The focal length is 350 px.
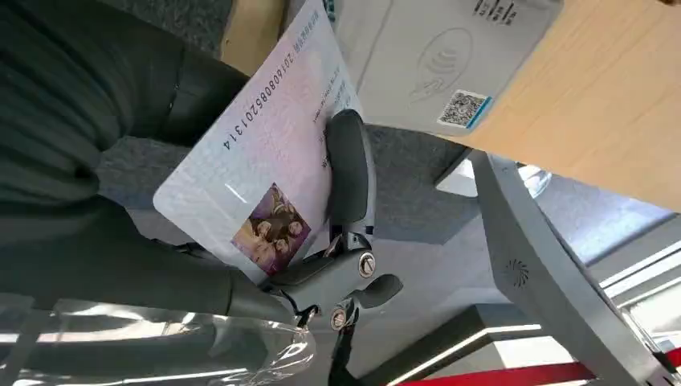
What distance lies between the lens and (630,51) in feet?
0.74

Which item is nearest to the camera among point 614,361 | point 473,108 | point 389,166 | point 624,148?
point 473,108

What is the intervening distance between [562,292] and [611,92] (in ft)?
3.21

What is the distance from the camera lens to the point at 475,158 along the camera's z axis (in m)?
1.38

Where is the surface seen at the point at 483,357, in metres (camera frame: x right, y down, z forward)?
(1.215, 1.377, 2.938)

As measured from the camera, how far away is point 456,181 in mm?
1475

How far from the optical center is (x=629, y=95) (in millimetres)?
259

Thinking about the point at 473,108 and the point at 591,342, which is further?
the point at 591,342

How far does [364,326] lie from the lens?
2831 mm

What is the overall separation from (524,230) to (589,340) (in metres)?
0.36

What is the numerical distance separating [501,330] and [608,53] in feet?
10.74

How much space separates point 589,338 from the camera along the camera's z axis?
0.96 meters

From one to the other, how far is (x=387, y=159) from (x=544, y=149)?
42.05 inches

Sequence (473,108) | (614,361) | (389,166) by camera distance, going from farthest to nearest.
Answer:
(389,166) → (614,361) → (473,108)

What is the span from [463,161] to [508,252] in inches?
15.46

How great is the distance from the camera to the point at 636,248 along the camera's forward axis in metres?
2.67

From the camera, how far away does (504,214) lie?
1.24 meters

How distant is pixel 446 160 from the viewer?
1.43 meters

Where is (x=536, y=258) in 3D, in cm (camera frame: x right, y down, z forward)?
(63.0, 20.3, 111.7)

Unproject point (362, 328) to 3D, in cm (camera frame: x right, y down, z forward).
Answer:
(17.6, 109.0, 284.8)

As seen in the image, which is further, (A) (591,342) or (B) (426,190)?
(B) (426,190)

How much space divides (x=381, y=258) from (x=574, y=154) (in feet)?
5.59

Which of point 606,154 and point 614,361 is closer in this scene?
point 606,154
